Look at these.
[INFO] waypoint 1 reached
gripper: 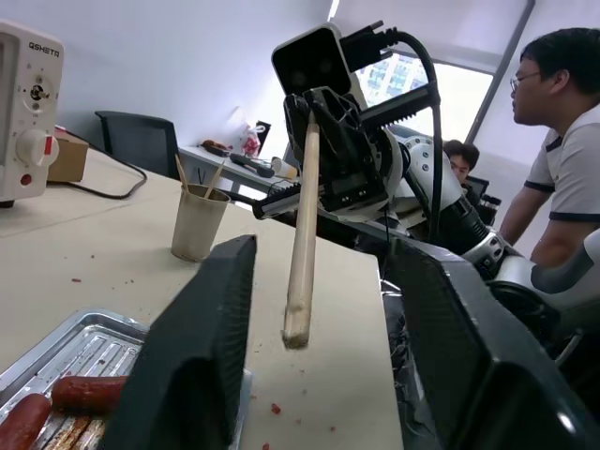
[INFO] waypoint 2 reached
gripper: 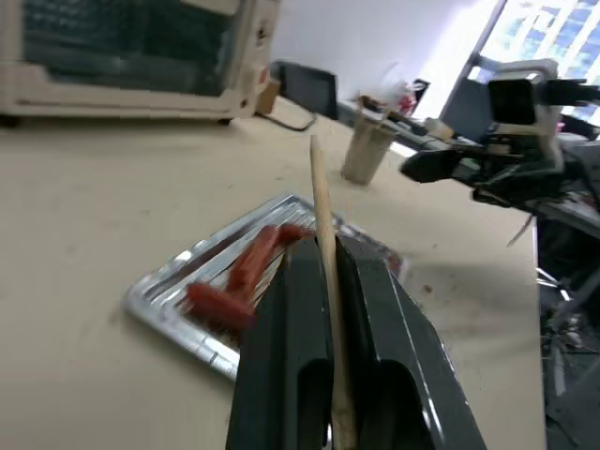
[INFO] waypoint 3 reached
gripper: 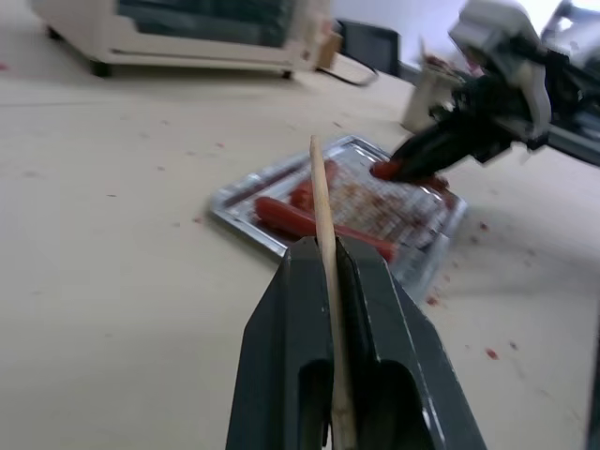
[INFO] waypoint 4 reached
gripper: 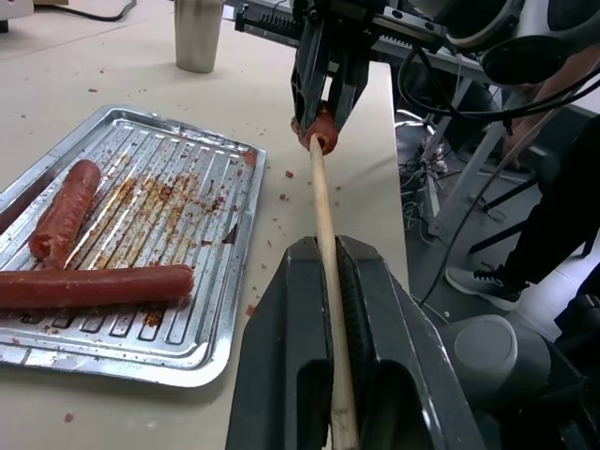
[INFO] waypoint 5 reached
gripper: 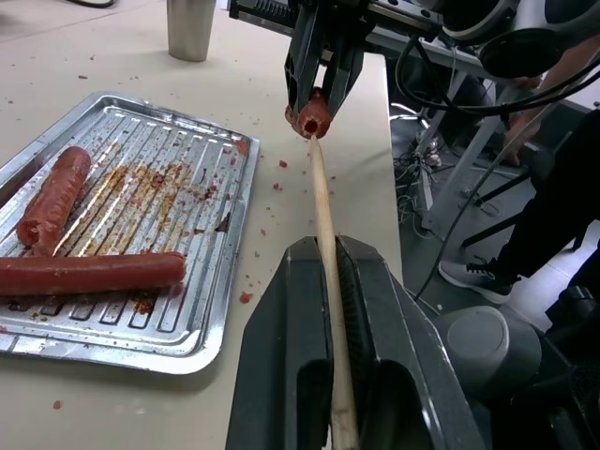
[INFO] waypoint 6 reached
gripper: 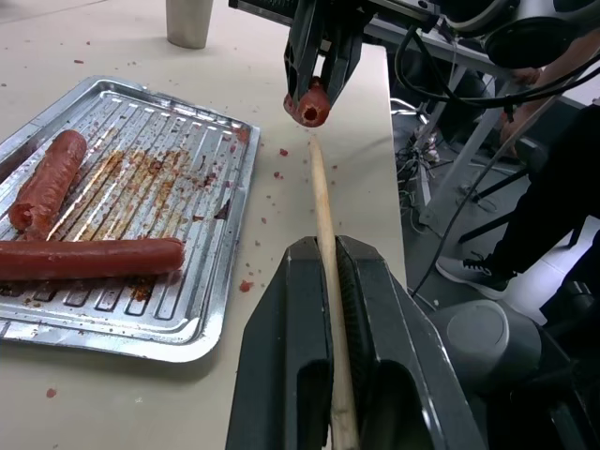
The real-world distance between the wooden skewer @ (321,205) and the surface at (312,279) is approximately 5.1cm.
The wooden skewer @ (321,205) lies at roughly 12.0cm from the camera.
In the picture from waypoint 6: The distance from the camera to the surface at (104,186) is 22.1cm.
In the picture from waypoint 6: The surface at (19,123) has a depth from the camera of 24.8cm.
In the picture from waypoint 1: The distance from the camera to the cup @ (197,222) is 45.0cm.
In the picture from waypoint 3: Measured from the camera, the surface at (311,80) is 62.6cm away.
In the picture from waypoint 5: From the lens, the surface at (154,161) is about 26.9cm away.
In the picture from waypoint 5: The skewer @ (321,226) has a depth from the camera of 10.4cm.
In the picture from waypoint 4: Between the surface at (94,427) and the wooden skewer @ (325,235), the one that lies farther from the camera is the surface at (94,427).
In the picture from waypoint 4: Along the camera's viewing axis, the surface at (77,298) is 17.1cm out.
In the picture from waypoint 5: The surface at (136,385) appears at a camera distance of 15.0cm.
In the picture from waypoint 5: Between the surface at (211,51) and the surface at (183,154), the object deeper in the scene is the surface at (211,51).
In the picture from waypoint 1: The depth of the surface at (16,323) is 26.5cm.
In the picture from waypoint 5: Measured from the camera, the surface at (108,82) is 36.0cm away.
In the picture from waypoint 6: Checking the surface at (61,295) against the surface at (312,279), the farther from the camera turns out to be the surface at (61,295).
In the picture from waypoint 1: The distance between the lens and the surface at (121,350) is 26.9cm.
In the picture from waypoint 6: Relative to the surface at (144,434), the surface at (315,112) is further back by 8.7cm.
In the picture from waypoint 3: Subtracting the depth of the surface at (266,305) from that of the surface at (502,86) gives 19.5cm.
